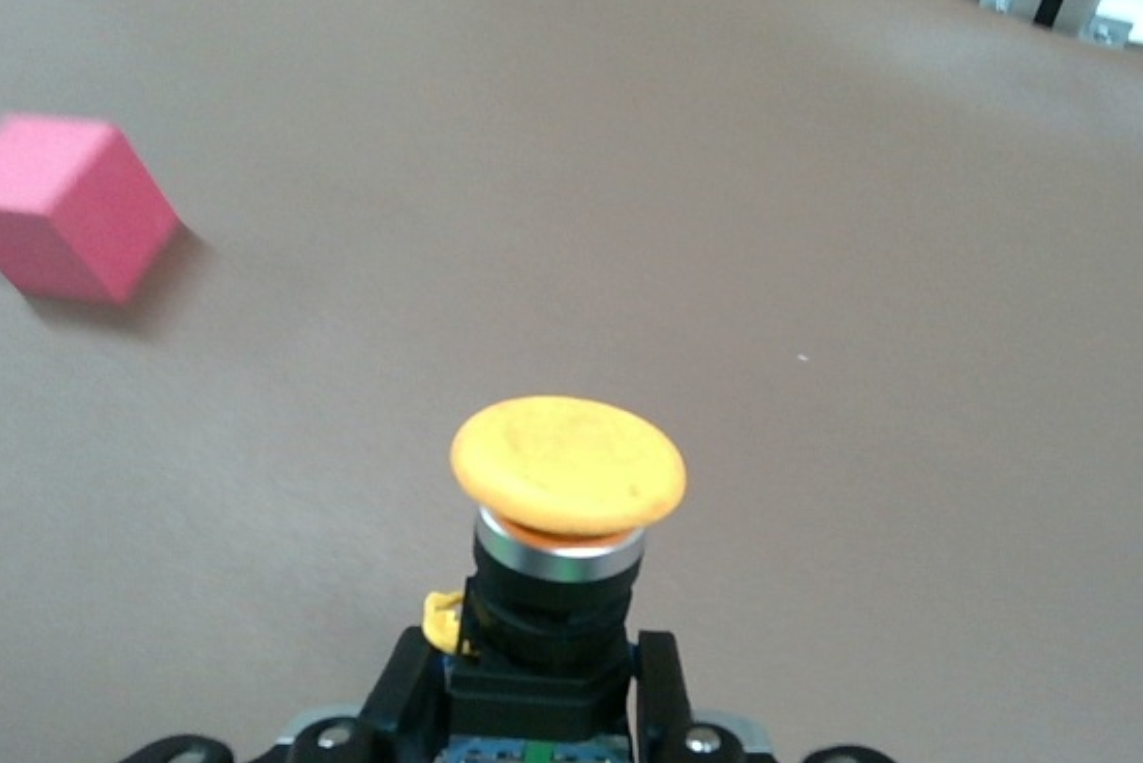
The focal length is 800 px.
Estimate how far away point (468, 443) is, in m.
0.125
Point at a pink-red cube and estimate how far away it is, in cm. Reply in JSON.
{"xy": [52, 197], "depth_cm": 33.7}
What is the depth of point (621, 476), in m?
0.122
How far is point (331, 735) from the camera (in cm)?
11.7
